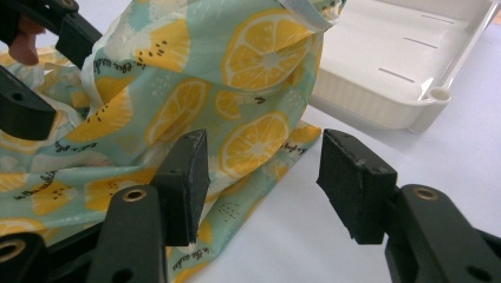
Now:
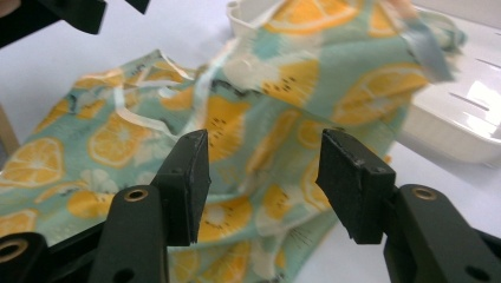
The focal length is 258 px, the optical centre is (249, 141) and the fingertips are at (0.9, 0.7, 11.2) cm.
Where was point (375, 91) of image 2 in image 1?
[258, 45]
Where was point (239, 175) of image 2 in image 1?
[139, 146]
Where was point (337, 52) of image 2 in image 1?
[201, 7]
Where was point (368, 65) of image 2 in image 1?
[235, 16]
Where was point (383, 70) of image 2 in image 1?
[254, 20]
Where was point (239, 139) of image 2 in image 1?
[128, 110]
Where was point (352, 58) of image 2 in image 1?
[217, 10]
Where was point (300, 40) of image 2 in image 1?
[168, 3]
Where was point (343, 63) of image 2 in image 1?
[209, 17]
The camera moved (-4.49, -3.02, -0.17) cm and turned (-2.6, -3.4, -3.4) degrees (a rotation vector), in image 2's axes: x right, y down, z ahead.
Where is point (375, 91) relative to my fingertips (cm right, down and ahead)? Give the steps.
Same point in image 1: (258, 45)
Lens distortion: small
Corrected for the turn = (258, 45) rotated by (2.6, 3.4, 3.4) degrees = (280, 32)
Shift in x = 280 − 375 = -95 px
Pixels from centre = 280 − 249 = 31 px
Depth = (focal length × move right − pixels from centre × move ahead) / shift = (258 × (-4.49) − 31 × (-0.17)) / (-95) = (-1158.42 − (-5.27)) / (-95) = -1153.15 / (-95) = 12.1 cm
Right of the camera = (x − centre x) × depth / focal length = (375 − 249) × 12.1 / 258 = 5.9 cm
Down from the camera = (y − centre y) × depth / focal length = (91 − 141) × 12.1 / 258 = -2.3 cm
From the fingertips = (right, down, depth) − fingertips = (5.9, -2.3, 12.1) − (0.9, 0.7, 11.2) = (5.0, -3.0, 0.9) cm
If I closed now, would that point be between the fingertips? no
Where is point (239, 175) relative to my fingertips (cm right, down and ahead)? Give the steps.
Same point in image 1: (139, 146)
Lens distortion: small
Corrected for the turn = (139, 146) rotated by (2.6, 3.4, 3.4) degrees = (157, 128)
Shift in x = 157 − 239 = -82 px
Pixels from centre = 157 − 249 = -92 px
Depth = (focal length × move right − pixels from centre × move ahead) / shift = (258 × (-4.49) − (-92) × (-0.17)) / (-82) = (-1158.42 − 15.64) / (-82) = -1174.06 / (-82) = 14.3 cm
Right of the camera = (x − centre x) × depth / focal length = (239 − 249) × 14.3 / 258 = -0.6 cm
Down from the camera = (y − centre y) × depth / focal length = (175 − 141) × 14.3 / 258 = 1.9 cm
From the fingertips = (right, down, depth) − fingertips = (-0.6, 1.9, 14.3) − (0.9, 0.7, 11.2) = (-1.5, 1.2, 3.1) cm
If I closed now, would that point be between the fingertips? no
